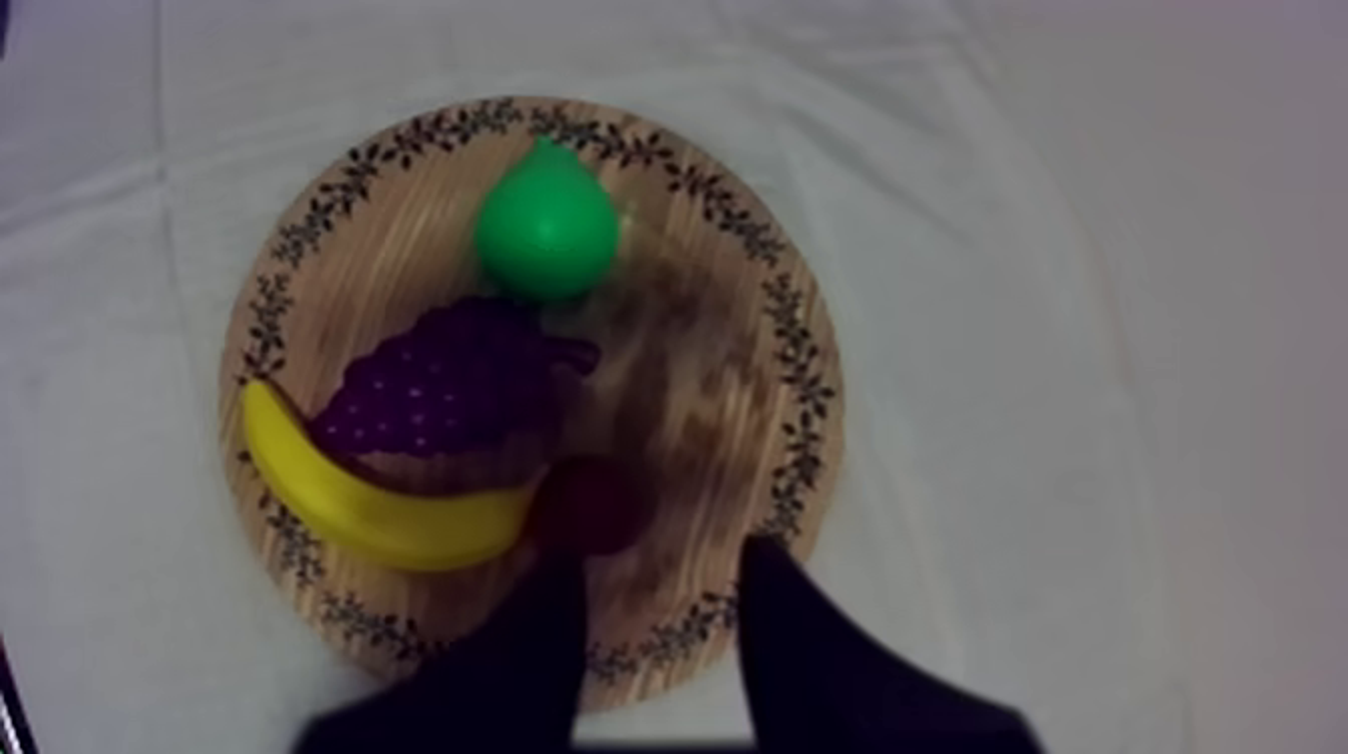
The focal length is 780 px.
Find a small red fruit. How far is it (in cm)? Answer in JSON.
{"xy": [580, 502], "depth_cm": 32.4}
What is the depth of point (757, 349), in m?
0.393
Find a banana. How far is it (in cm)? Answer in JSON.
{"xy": [372, 512], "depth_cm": 30.4}
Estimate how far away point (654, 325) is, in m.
0.386
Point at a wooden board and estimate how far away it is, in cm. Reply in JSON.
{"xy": [693, 402], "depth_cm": 38.4}
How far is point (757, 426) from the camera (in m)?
0.386
